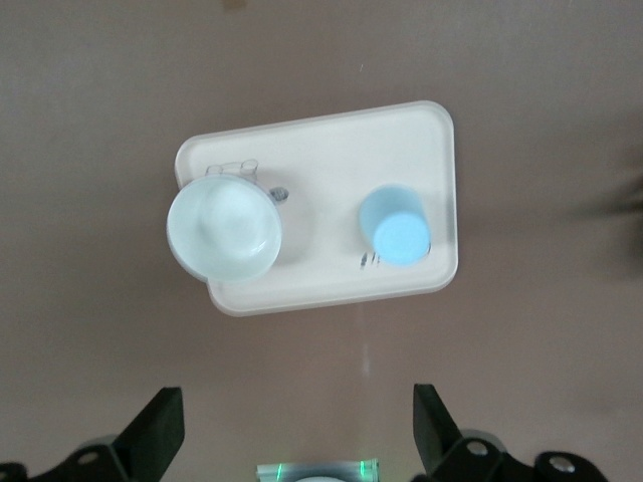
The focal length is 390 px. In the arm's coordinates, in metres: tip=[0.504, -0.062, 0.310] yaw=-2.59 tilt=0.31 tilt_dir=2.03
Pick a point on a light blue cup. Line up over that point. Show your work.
Light blue cup: at (394, 223)
Where the gripper would land: (322, 195)
Gap right in the picture ≈ 0.071 m
Gap up in the picture ≈ -0.004 m
Picture right, in the arm's axes = (cos(yaw), sin(yaw)) = (cos(-2.59), sin(-2.59)) = (-0.852, -0.524)
Picture up, in the arm's axes = (-sin(yaw), cos(yaw)) = (0.524, -0.852)
Move = gap right * picture right + gap up * picture up = 0.071 * (-0.852, -0.524) + (-0.004) * (0.524, -0.852) = (-0.063, -0.034) m
Target = tip + move = (0.504, -0.062) + (-0.063, -0.034) = (0.441, -0.096) m
Distance to move = sqrt((-0.063)^2 + (-0.034)^2) = 0.072 m
Lined up to begin with (within 0.02 m)? 0.072 >= 0.02, so no
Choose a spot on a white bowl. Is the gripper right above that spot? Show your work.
White bowl: at (224, 223)
Where the gripper would land: (322, 195)
Gap right in the picture ≈ -0.111 m
Gap up in the picture ≈ -0.027 m
Picture right, in the arm's axes = (cos(yaw), sin(yaw)) = (cos(-2.59), sin(-2.59)) = (-0.852, -0.524)
Picture up, in the arm's axes = (-sin(yaw), cos(yaw)) = (0.524, -0.852)
Move = gap right * picture right + gap up * picture up = -0.111 * (-0.852, -0.524) + (-0.027) * (0.524, -0.852) = (0.080, 0.081) m
Target = tip + move = (0.504, -0.062) + (0.080, 0.081) = (0.584, 0.019) m
Distance to move = sqrt(0.080^2 + 0.081^2) = 0.114 m
Lined up (within 0.02 m)? 0.114 >= 0.02, so no
